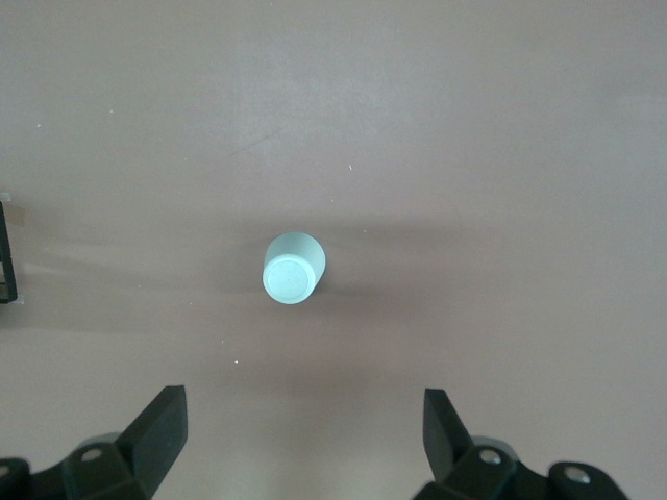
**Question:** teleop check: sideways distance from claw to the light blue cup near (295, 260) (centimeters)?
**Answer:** Left by 3.0 cm.

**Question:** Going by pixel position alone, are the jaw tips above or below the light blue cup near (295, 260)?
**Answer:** Below.

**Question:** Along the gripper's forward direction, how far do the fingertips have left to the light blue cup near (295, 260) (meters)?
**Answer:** About 0.270 m.

